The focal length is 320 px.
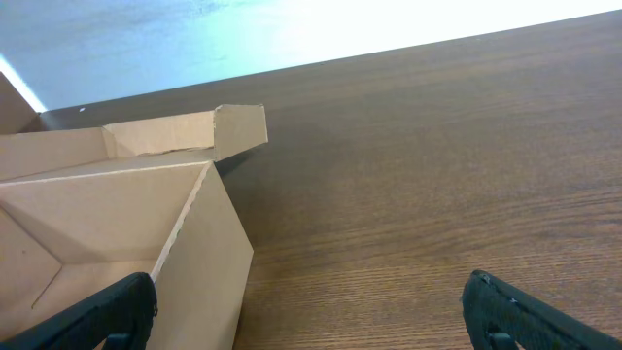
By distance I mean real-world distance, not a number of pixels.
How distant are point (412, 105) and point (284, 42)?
0.269 meters

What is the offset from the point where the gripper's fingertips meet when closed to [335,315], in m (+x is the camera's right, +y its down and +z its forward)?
(0.017, 0.063, 0.124)

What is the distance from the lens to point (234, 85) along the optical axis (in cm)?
55.5

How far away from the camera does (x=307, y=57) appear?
56.7cm

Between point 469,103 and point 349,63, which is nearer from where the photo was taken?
point 469,103

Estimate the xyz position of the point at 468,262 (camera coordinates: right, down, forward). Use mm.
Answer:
(115, 64, 232)

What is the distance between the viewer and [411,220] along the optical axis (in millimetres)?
269

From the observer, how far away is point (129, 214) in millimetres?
249

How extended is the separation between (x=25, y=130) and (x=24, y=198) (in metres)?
0.441

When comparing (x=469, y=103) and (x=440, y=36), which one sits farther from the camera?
(x=440, y=36)

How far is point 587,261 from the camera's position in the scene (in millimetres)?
217

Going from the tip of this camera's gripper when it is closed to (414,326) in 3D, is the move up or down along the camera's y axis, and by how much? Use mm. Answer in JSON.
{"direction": "down", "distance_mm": 64}

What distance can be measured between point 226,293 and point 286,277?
2.10 inches

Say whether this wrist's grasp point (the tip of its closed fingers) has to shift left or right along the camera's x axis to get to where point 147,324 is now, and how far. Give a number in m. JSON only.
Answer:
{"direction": "left", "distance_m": 0.048}

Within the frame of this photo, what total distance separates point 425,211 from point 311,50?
1.292ft

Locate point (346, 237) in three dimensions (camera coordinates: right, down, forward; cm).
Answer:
(2.8, 5.2, 26.8)

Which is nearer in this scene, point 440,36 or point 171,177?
point 171,177

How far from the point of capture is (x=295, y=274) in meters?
0.249

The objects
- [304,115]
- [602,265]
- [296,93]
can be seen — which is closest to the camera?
[602,265]

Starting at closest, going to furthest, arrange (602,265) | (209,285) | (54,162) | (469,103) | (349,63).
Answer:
(209,285) < (602,265) < (54,162) < (469,103) < (349,63)

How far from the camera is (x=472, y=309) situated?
9.1 centimetres

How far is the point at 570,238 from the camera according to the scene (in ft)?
0.760

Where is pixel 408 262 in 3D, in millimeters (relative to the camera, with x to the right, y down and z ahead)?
(73, 66, 240)

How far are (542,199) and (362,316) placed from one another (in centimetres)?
18.2

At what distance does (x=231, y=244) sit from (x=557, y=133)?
1.101 ft

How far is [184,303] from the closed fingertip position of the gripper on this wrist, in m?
0.090

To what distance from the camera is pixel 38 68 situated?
0.572 m
